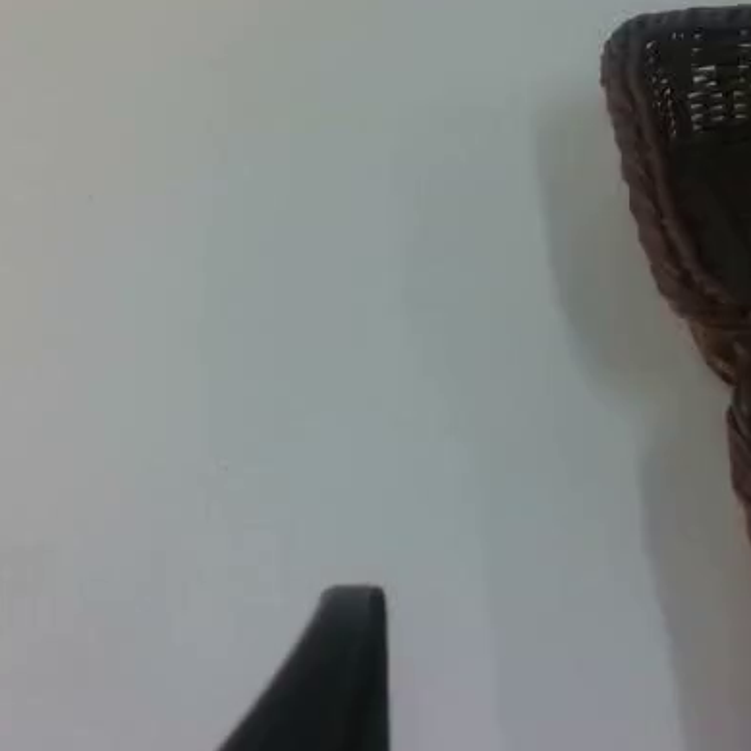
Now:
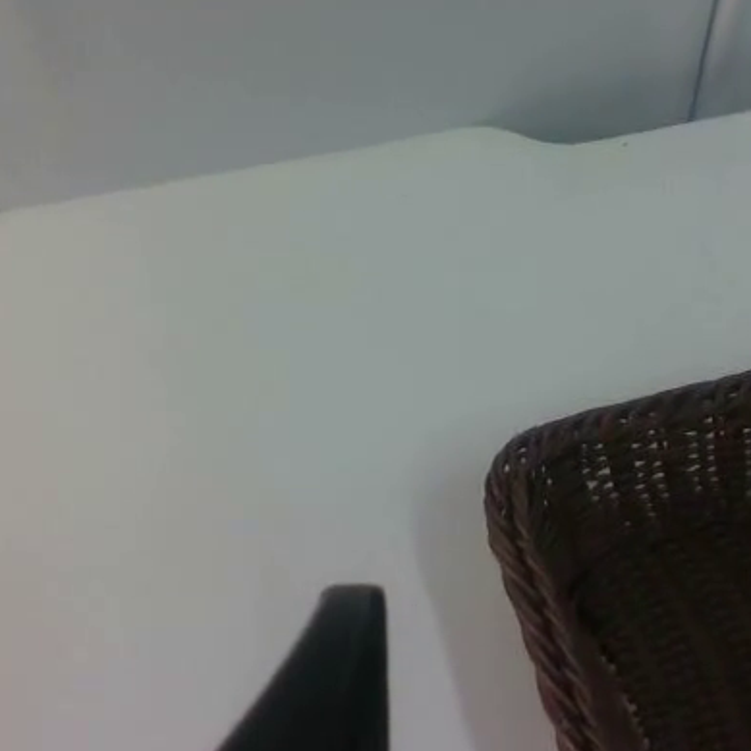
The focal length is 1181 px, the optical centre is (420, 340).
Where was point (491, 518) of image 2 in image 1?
[609, 72]
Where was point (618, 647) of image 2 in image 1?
[697, 212]
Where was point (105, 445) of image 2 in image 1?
[284, 44]
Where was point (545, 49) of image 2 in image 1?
out of view
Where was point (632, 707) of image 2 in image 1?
[701, 251]
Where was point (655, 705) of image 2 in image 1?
[721, 251]
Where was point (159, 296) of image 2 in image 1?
out of view
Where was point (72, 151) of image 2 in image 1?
out of view
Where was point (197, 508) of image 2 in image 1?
[354, 94]
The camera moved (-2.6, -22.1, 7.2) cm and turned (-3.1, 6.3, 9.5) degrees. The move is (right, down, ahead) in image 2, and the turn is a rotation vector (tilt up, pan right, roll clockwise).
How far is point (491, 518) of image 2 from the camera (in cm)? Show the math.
Match in image 1: (609, 72)
Lens distortion: small
With the camera's turn undone = (609, 72) rotated by (3.1, -6.3, -9.5) degrees = (428, -10)
Disparity in y = -10 - 518 = -528 px
Pixels from centre = -10 - 340 = -350 px
Depth = (focal length × move down - pixels from centre × move ahead) / disparity = (1181 × (-22.1) - (-350) × 7.2) / (-528) = (-26100.1 - (-2520)) / (-528) = -23580.1 / (-528) = 44.7 cm
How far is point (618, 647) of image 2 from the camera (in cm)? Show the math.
Match in image 1: (697, 212)
Lens distortion: small
With the camera's turn undone = (697, 212) rotated by (3.1, -6.3, -9.5) degrees = (535, 117)
Disparity in y = 117 - 647 = -530 px
Pixels from centre = 117 - 340 = -223 px
Depth = (focal length × move down - pixels from centre × move ahead) / disparity = (1181 × (-22.1) - (-223) × 7.2) / (-530) = (-26100.1 - (-1605.6)) / (-530) = -24494.5 / (-530) = 46.2 cm
